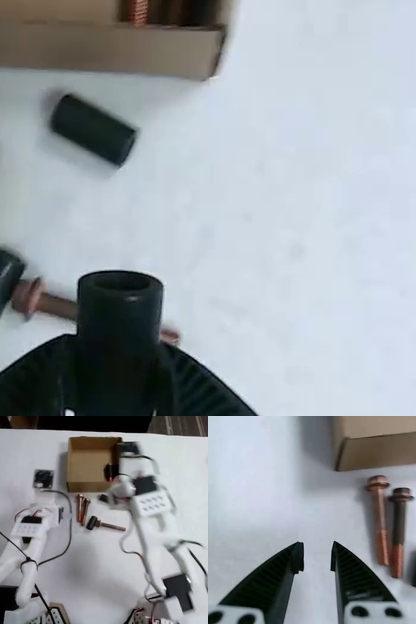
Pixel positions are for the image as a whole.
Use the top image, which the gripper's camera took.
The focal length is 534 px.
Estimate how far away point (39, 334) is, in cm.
24.3
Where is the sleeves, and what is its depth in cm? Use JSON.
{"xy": [93, 130], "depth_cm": 21.7}
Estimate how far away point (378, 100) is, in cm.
22.3
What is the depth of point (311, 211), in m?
0.229
